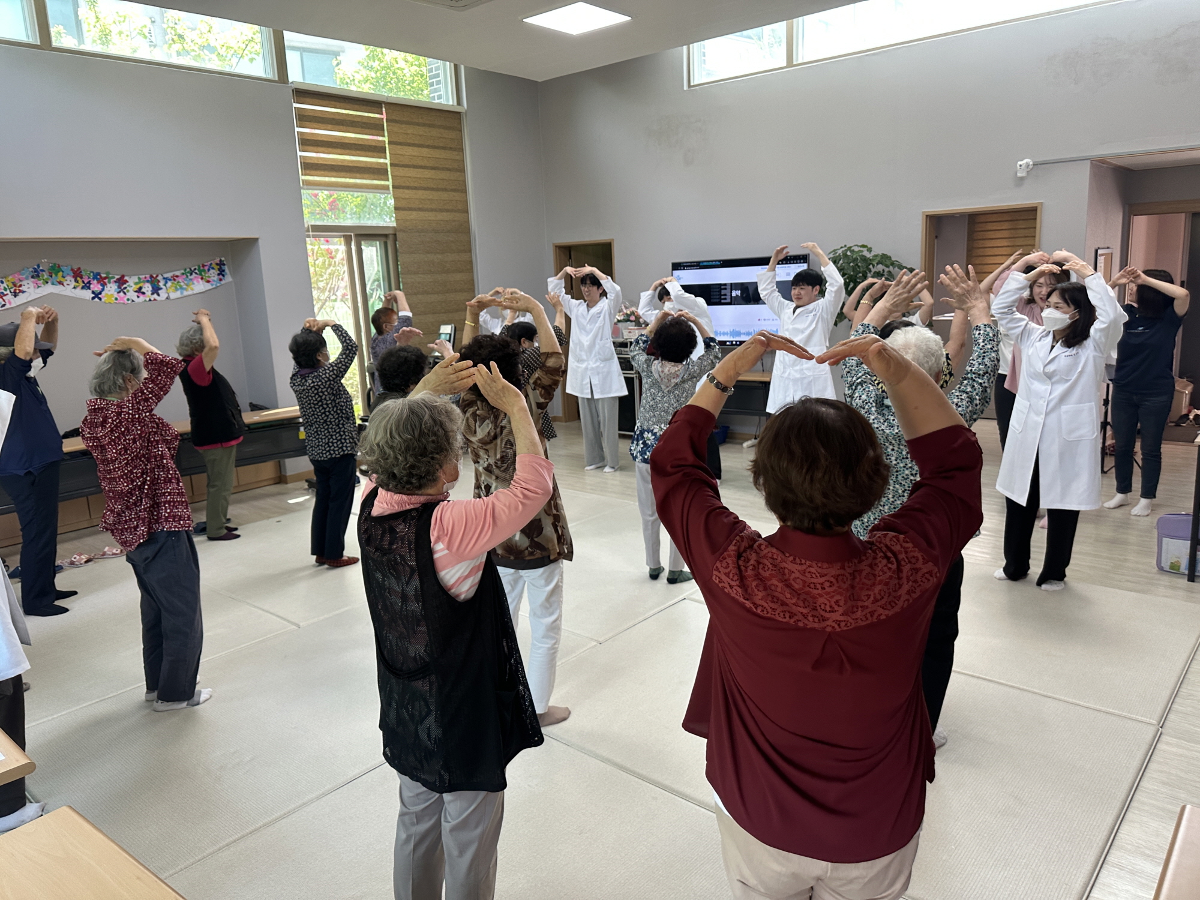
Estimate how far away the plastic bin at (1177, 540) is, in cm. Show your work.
Endpoints: (1178, 513), (1178, 574)
Real span ~ 32.4 cm
Apparent span = 574 - 513 = 61 px
Focal length ~ 800 px
Depth = focal length * real span / apparent span = 800 * 32.4 / 61 = 424.9 cm
